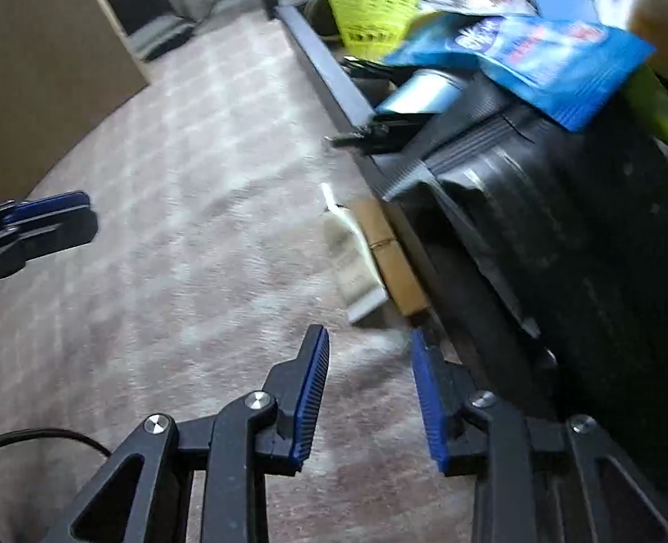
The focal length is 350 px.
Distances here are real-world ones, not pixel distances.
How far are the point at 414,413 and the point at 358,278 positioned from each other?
0.062 metres

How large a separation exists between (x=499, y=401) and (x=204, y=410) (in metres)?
0.132

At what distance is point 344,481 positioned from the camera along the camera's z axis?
12.1cm

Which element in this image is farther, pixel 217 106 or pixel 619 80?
pixel 217 106

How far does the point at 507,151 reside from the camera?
0.271 feet

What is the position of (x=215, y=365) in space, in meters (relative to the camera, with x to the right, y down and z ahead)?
(-0.057, 0.045, 0.155)

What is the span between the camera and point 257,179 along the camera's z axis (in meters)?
0.188

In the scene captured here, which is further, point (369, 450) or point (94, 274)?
point (94, 274)

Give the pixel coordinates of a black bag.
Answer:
(582, 219)

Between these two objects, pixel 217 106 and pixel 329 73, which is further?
pixel 217 106

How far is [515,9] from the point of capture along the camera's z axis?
106 mm

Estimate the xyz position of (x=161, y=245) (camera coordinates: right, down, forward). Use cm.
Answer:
(-10.6, -1.4, 19.1)

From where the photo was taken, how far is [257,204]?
0.594ft

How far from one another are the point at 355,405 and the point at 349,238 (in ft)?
0.240

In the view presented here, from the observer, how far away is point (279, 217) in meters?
0.174

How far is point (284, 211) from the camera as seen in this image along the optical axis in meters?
0.175

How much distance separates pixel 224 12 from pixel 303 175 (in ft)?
1.024

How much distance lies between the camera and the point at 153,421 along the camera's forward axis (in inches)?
2.79
